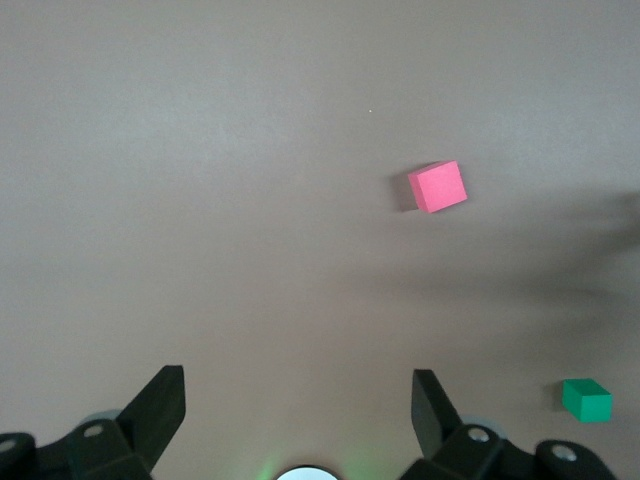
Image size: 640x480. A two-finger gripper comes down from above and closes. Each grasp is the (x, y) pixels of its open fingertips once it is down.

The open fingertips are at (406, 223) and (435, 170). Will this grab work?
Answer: No

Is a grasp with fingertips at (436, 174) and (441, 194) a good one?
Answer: No

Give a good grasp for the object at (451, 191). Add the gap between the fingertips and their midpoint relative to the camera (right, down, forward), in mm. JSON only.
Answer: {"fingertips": [[430, 215], [440, 155]], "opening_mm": 89, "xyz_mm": [170, -88, 586]}

